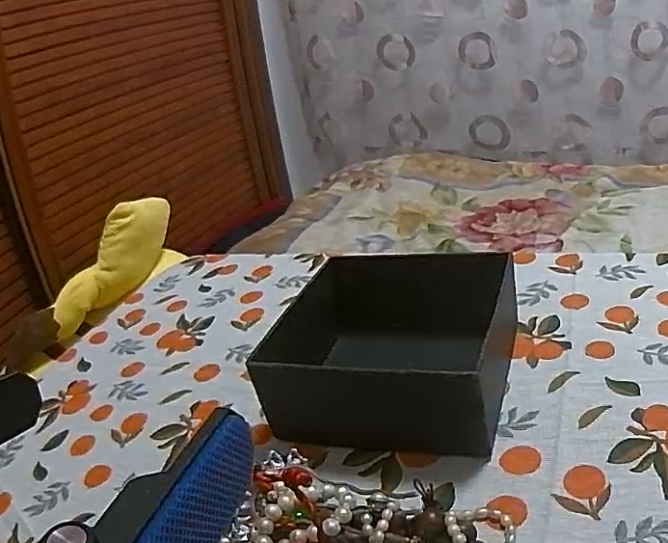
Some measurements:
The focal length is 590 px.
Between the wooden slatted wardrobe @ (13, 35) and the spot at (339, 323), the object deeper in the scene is the wooden slatted wardrobe @ (13, 35).
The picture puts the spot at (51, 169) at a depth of 95 centimetres.
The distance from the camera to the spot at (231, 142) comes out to 143 centimetres.
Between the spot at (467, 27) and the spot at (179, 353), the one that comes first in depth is the spot at (179, 353).
